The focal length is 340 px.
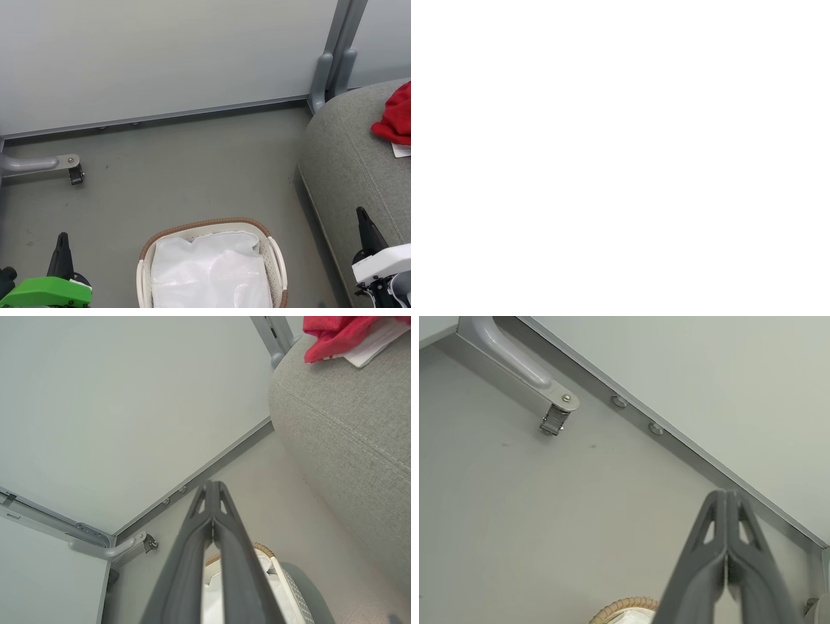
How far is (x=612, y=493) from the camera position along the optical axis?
0.701 meters

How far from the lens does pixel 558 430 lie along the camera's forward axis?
691 mm

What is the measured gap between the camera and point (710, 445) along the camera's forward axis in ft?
2.514

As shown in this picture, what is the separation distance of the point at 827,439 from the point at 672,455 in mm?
375

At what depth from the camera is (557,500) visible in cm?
63.9

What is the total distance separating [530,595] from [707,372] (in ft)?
1.669

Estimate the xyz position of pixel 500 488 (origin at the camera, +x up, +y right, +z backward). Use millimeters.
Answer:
(-32, -194, -606)

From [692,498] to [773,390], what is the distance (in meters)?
0.311

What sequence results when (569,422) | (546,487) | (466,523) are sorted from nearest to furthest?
1. (466,523)
2. (546,487)
3. (569,422)

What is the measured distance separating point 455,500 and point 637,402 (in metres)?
0.401

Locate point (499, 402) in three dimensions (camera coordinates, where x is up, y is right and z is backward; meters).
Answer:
(0.122, -0.224, -0.709)

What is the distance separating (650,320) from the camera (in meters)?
0.656

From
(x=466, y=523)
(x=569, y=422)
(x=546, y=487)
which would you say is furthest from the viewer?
(x=569, y=422)

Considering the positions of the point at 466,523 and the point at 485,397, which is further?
the point at 485,397

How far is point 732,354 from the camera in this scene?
0.627 metres

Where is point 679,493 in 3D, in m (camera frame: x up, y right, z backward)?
(-0.054, 0.129, -0.791)

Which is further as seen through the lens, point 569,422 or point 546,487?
point 569,422

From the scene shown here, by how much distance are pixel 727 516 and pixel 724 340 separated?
0.606 metres

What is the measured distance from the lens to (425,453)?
0.587 m

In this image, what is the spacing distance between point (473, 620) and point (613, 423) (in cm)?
49.6

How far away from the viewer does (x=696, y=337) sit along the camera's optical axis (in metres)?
0.637

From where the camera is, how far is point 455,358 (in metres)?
0.722
